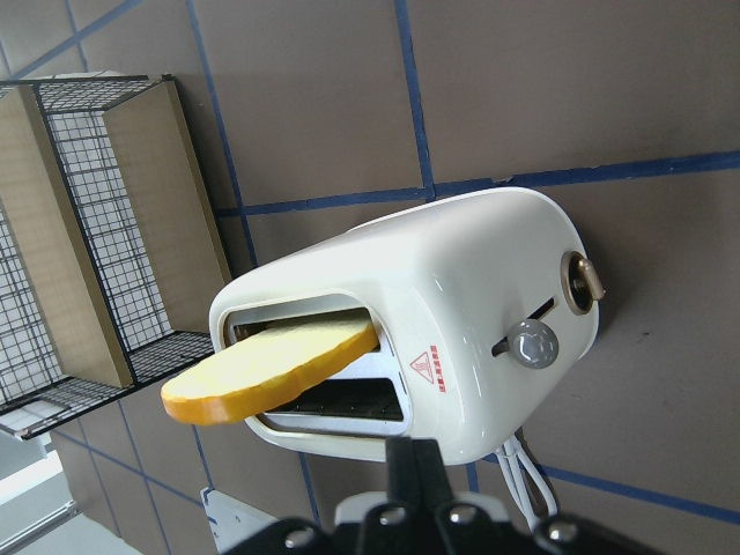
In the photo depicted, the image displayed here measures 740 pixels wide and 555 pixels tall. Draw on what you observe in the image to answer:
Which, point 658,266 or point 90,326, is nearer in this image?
point 658,266

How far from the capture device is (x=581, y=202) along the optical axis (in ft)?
1.171

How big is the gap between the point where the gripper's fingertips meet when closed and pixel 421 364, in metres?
0.111

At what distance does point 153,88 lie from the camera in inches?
22.74

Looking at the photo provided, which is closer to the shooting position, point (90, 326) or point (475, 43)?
point (475, 43)

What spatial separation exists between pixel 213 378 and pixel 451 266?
0.137 m

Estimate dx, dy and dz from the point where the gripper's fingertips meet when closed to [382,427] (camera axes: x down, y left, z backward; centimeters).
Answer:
(2.8, 0.6, -14.9)

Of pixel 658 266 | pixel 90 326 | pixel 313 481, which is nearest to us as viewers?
pixel 658 266

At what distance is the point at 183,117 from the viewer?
581mm

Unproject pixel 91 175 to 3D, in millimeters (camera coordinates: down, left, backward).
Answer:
(-125, 341, -653)

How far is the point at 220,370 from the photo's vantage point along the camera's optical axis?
294 mm

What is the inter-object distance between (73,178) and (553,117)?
0.557 meters

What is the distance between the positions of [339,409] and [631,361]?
0.664 ft

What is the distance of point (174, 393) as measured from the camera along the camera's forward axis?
279 millimetres

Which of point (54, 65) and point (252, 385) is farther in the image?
point (54, 65)

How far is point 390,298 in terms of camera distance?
26.9cm

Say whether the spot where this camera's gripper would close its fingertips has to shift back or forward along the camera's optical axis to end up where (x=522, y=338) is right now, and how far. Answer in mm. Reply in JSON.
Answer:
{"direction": "forward", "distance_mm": 93}

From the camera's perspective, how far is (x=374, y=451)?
1.029ft

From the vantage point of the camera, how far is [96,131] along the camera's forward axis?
66.1cm

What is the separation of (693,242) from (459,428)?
0.187 m

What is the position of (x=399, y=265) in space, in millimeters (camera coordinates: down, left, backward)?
(-6, -13, -265)

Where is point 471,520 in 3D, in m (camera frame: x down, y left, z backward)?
(0.050, -0.020, -0.110)

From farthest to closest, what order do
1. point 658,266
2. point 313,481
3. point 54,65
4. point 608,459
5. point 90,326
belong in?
1. point 54,65
2. point 313,481
3. point 90,326
4. point 608,459
5. point 658,266

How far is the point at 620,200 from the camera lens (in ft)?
1.120

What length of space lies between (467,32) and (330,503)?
1.763 feet

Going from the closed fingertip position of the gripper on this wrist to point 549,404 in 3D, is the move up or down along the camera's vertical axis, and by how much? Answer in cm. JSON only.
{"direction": "down", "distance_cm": 4.1}

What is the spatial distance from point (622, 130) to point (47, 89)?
1.651 feet
